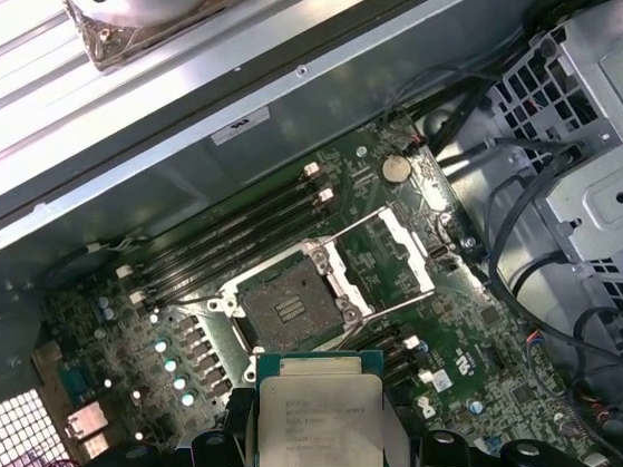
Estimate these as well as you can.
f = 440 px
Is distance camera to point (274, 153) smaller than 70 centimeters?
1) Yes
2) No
1
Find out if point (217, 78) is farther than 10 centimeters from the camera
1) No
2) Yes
2
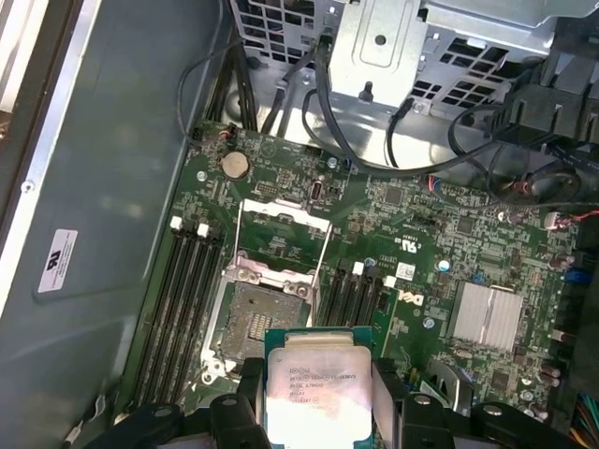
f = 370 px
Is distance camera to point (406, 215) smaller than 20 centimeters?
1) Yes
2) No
2
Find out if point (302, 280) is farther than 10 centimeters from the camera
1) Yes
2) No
1
